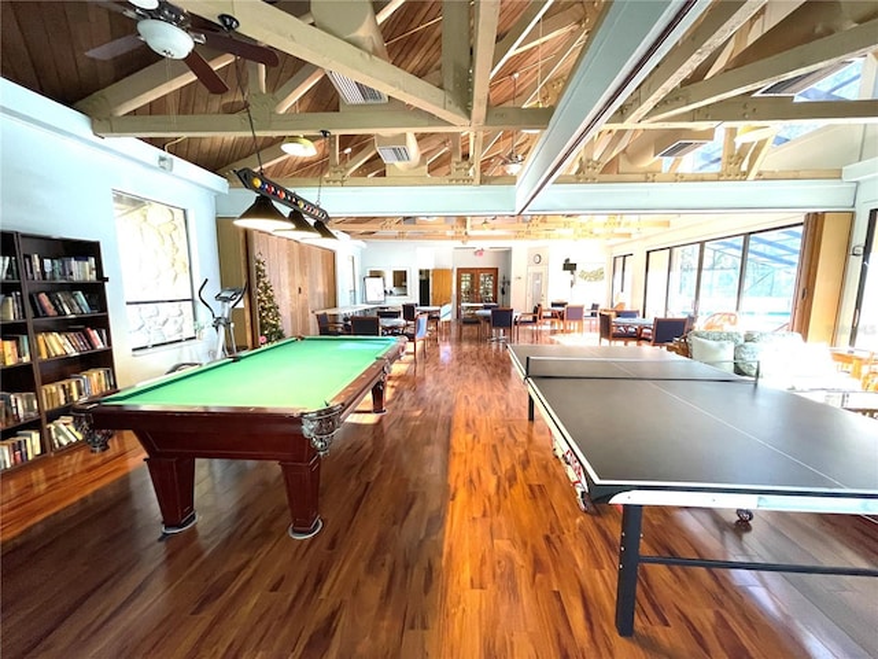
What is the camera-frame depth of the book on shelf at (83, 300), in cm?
310.4
